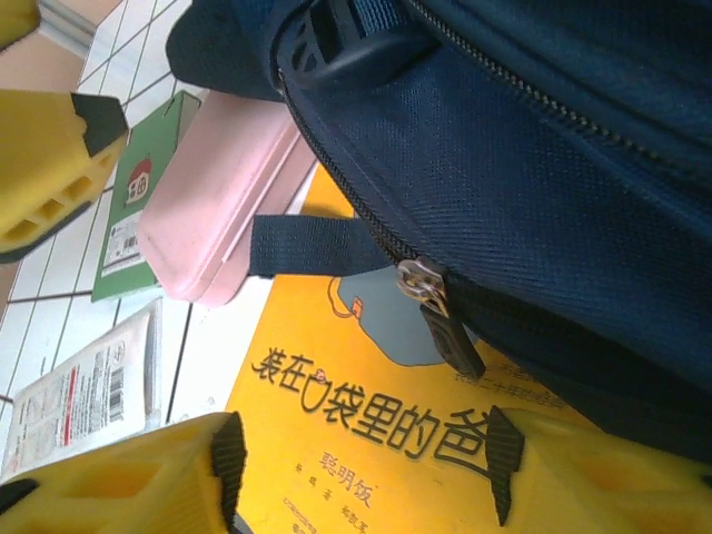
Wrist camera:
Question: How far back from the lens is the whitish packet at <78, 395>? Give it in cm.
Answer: 30.5cm

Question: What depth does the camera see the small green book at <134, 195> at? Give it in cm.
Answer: 32.1cm

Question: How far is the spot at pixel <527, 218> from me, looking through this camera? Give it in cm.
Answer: 7.5cm

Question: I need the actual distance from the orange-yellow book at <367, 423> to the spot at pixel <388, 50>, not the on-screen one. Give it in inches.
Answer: 4.3in

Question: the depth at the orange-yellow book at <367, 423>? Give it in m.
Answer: 0.145m

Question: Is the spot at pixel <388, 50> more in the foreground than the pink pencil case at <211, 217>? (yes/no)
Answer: yes

